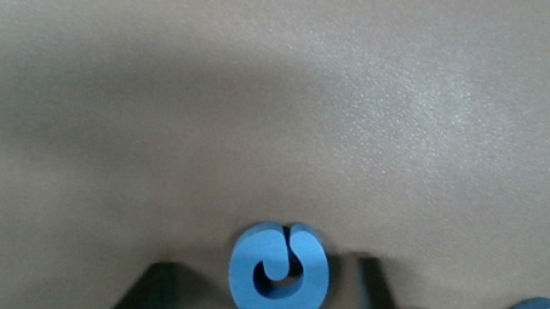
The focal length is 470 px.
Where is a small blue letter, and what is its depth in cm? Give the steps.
Position in the image: (259, 263)
Edges: (229, 275), (328, 275)
Apparent size = 328 - 229 = 99 px
Physical size ≈ 3.1 cm
Distance from the camera = focal length * physical size / apparent size = 470 * 3.1 / 99 = 14.7 cm
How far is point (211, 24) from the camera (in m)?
0.147
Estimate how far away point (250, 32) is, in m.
0.148
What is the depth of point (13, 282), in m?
0.146
